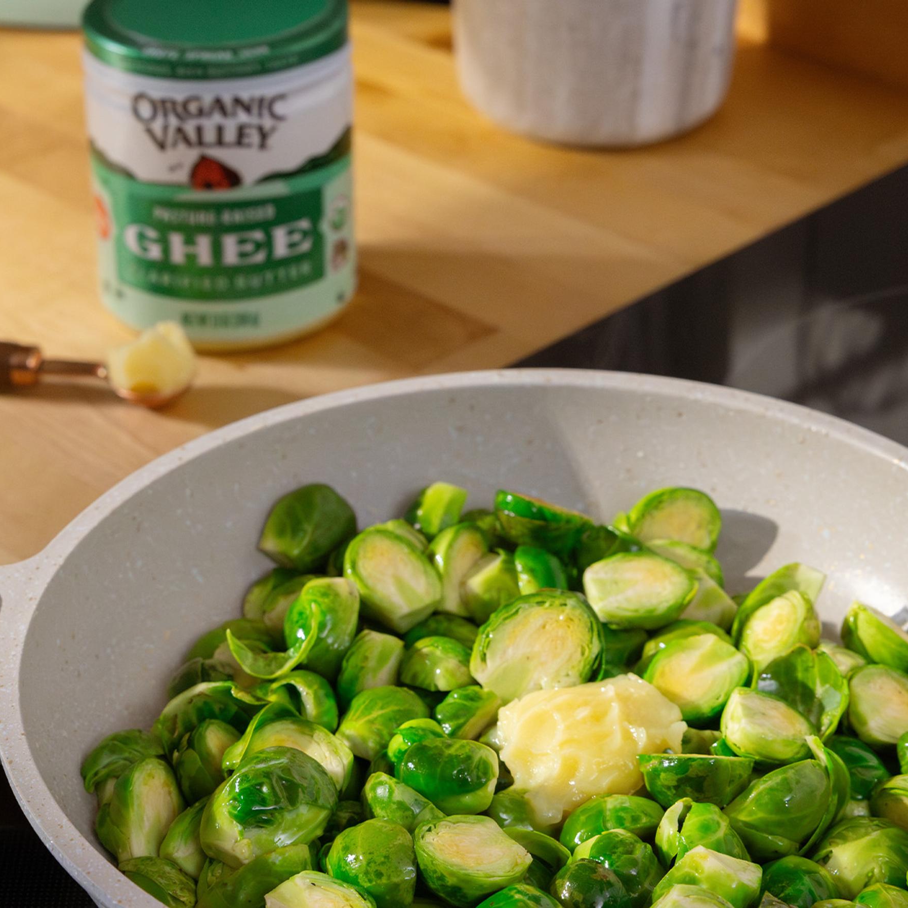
The segment joining the scoop of ghee at (585, 741) and the brussels sprout at (268, 806) has a length of 8.0 centimeters.
The depth of the brussels sprout at (268, 806) is 51.1 centimeters.
The depth of the pan interior is 63.1 centimeters.
Compared with the scoop of ghee at (585, 741), point (126, 185) is farther from the lens by 16.6 centimeters.
Relative to the camera, the green and white jar label sits at a depth of 69.5 centimeters.
The estimated depth of point (529, 545) from the camera is 59.9 centimeters.
Point (785, 439) sits 60.5 centimeters from the camera.
Point (764, 530) appears at a camera distance of 62.1 centimeters.
